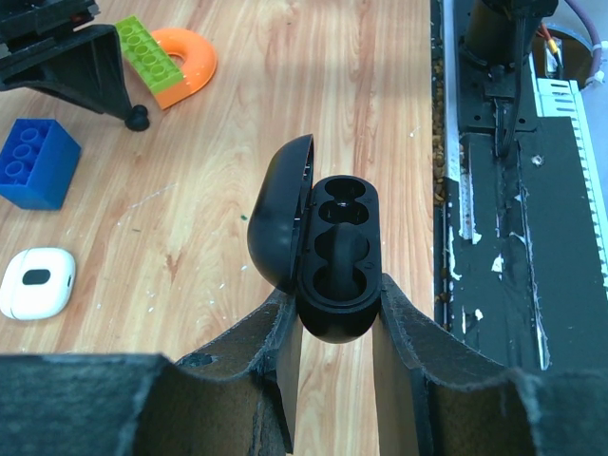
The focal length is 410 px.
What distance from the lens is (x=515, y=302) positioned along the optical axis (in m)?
0.290

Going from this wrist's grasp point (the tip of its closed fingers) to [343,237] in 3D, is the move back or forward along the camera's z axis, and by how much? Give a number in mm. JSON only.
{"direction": "back", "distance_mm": 30}

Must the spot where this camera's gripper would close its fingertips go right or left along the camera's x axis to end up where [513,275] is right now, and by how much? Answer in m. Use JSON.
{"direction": "right", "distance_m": 0.147}

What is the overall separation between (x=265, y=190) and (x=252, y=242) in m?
0.017

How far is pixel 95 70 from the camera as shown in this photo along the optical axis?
0.336m

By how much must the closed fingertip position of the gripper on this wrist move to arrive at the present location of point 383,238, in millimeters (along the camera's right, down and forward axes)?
(50, -10, 175)

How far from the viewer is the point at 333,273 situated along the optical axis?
11.3 centimetres

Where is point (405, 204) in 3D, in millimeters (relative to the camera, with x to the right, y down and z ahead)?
(84, -19, 335)

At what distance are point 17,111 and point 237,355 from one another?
449 mm

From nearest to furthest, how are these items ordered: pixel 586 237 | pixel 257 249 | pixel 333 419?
1. pixel 257 249
2. pixel 333 419
3. pixel 586 237

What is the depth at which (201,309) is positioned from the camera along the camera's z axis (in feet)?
1.027

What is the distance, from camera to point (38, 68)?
0.294 metres

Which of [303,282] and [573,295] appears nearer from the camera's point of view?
[303,282]

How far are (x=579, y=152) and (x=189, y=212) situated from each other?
0.340 metres

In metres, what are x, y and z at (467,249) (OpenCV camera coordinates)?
(0.130, 0.017, 0.313)

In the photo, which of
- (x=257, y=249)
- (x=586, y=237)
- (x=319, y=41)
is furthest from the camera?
(x=319, y=41)

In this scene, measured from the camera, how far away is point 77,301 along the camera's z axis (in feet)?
1.068

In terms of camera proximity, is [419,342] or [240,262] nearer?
[419,342]

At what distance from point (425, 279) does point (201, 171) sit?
0.690 ft

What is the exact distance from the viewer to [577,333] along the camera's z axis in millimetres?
273

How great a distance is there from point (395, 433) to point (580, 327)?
268 mm

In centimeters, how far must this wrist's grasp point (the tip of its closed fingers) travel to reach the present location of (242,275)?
18.4

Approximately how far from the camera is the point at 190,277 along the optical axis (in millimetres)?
325

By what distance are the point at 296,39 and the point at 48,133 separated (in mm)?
246

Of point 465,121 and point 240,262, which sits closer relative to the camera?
point 240,262

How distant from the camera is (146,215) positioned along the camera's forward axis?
35.4cm

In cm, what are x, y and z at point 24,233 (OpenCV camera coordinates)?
(-22.8, 0.4, 35.6)
